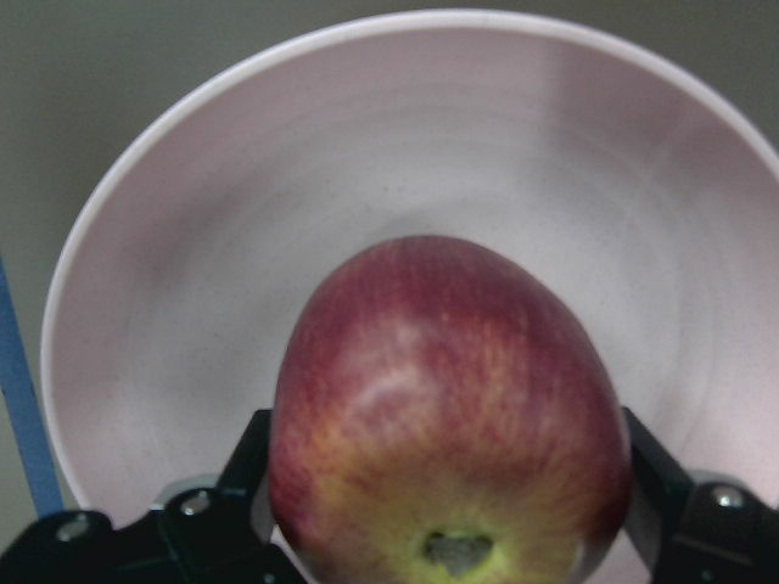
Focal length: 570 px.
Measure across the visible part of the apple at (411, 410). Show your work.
Actual size ≈ 6.4 cm
Edges: (274, 410), (618, 410)
Size in the image = 618 - 274 = 344 px
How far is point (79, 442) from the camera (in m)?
0.14
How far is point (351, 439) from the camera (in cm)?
9.4
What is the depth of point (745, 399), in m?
0.16
